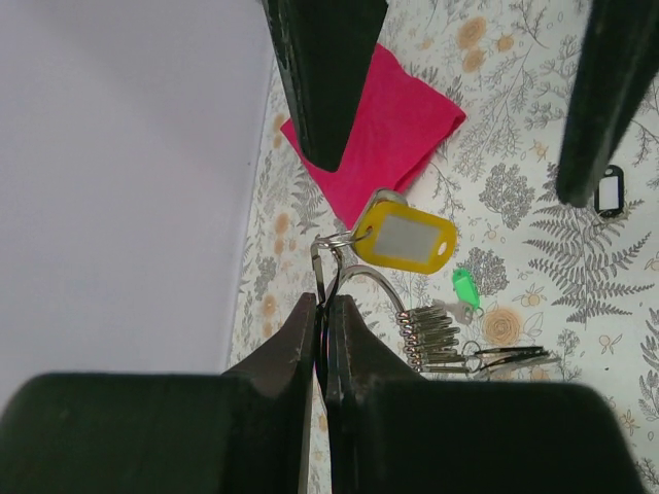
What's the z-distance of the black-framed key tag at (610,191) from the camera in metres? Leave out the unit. 0.350
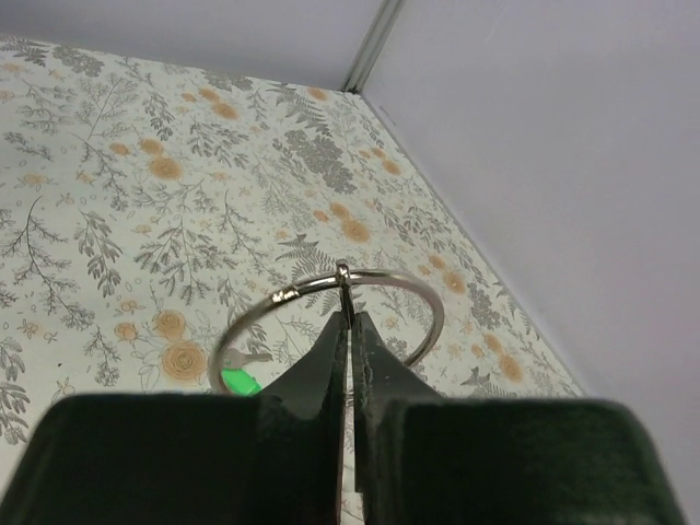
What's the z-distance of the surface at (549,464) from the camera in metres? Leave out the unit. 0.031
